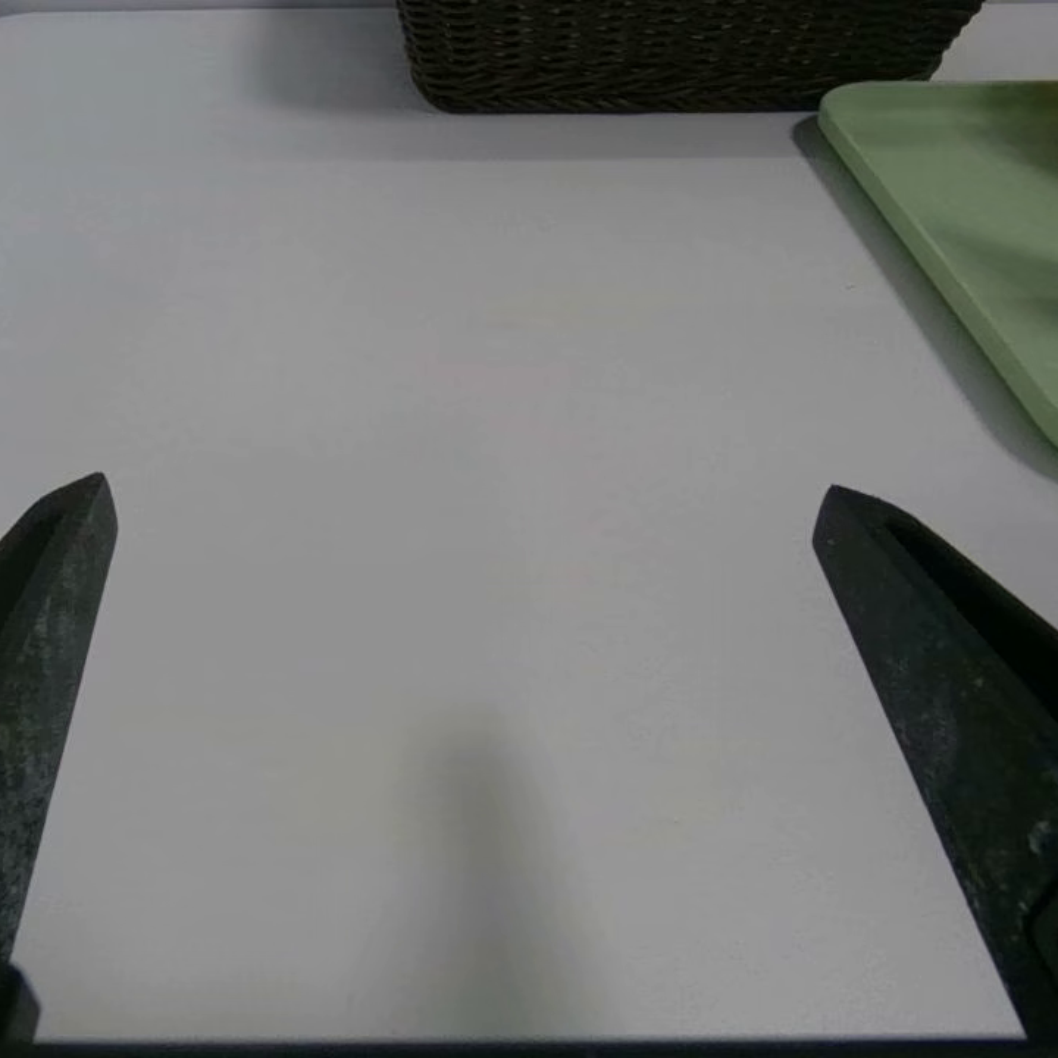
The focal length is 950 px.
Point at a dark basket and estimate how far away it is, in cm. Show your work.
Pixel: (565, 56)
Edges: (409, 55), (941, 55)
Size in pixels = 941 - 409 = 532 px
Actual size ≈ 23.3 cm
Depth = focal length * actual size / size in pixels = 950 * 23.3 / 532 = 41.6 cm
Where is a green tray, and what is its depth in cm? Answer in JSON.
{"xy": [1010, 200], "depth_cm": 36.6}
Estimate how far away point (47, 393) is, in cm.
29.4
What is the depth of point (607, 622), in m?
0.23
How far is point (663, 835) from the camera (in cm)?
18.8
